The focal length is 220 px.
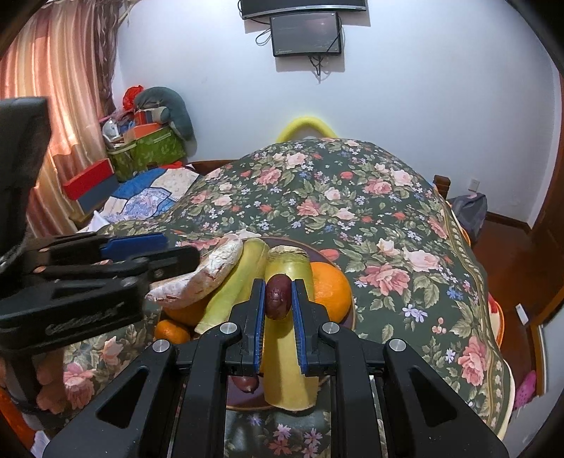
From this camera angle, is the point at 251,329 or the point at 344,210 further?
the point at 344,210

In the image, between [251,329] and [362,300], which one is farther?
[362,300]

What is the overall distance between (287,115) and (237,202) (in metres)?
1.044

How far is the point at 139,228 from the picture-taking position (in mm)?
344

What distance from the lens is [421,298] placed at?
0.192 m

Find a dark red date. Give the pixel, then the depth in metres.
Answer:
(277, 296), 0.106 metres

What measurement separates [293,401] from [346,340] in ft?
0.235

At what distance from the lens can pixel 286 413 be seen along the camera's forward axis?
123 millimetres

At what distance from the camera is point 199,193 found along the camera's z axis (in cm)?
51.2

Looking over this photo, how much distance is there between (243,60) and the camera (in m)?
1.046

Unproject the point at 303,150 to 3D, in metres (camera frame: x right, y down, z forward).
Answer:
(0.069, -0.205, 0.512)

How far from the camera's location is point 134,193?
31.96 inches

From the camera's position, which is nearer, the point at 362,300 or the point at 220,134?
the point at 362,300

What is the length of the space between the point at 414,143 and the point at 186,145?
65.41 inches

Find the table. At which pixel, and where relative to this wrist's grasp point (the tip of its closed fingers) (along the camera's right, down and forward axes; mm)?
[353, 211], offset (143, -77, 259)

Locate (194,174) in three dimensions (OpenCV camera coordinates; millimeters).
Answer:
(-364, -264, 909)

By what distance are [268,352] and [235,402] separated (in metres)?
0.060

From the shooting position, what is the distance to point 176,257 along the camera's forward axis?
12.7 centimetres

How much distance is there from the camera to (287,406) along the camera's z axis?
100 millimetres
